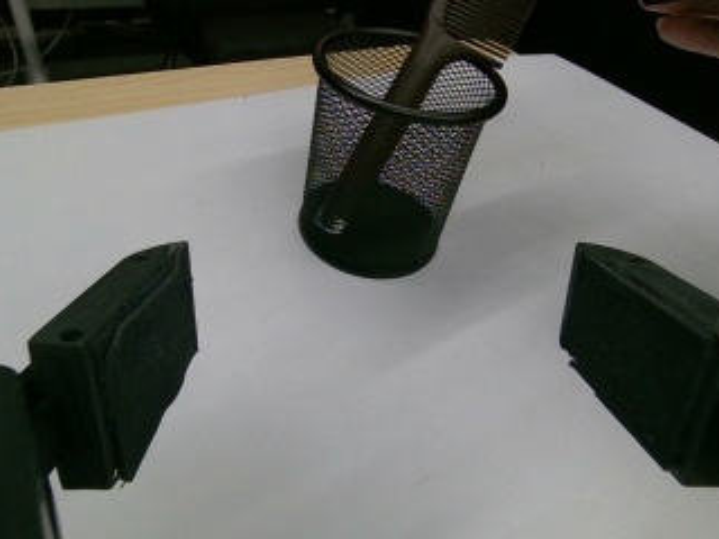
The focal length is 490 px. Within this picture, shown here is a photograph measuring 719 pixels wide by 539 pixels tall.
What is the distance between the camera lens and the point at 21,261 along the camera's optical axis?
0.229 meters

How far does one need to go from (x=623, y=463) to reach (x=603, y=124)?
1.134ft

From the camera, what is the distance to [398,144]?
20.7cm

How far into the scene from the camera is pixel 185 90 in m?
0.408

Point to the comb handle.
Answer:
(383, 124)

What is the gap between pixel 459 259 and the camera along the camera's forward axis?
0.289 m

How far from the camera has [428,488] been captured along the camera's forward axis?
19.0 centimetres

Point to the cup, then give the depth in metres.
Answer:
(394, 158), 0.213 metres

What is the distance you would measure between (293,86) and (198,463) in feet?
1.180

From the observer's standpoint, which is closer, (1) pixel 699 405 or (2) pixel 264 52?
(1) pixel 699 405

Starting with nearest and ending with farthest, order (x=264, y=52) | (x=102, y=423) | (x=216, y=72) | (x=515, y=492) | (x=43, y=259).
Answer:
(x=102, y=423), (x=515, y=492), (x=43, y=259), (x=216, y=72), (x=264, y=52)

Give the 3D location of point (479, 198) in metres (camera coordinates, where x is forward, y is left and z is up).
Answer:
(0.336, -0.082, 0.048)

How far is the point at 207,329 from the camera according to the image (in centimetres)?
22.3

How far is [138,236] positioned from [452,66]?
0.612 ft

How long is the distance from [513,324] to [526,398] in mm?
45

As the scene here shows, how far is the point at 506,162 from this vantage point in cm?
37.6

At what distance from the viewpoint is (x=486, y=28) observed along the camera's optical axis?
23.8 centimetres

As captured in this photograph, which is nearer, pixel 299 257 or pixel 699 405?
pixel 699 405

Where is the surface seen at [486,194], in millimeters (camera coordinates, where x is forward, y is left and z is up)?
(341, -88, 52)
